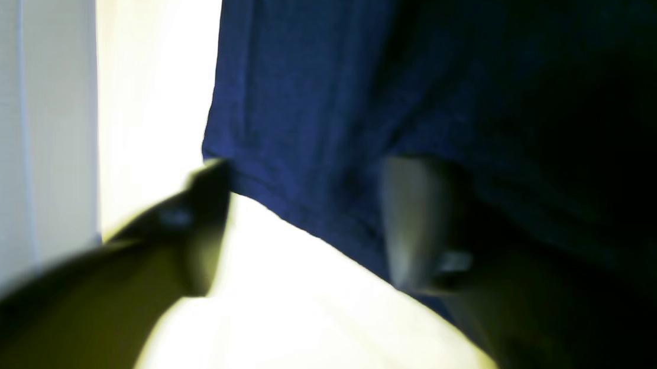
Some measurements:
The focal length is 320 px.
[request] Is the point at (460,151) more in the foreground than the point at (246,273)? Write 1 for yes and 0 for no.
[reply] 1
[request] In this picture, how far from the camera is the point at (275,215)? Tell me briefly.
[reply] Estimated at 0.249 m.
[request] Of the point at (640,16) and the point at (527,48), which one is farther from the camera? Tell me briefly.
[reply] The point at (527,48), it's more distant.
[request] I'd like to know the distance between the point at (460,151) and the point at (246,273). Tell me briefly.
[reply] Roughly 0.219 m in a straight line.
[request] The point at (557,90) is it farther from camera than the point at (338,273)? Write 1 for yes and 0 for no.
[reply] 0
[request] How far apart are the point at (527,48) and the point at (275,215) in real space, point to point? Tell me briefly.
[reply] Roughly 0.186 m.
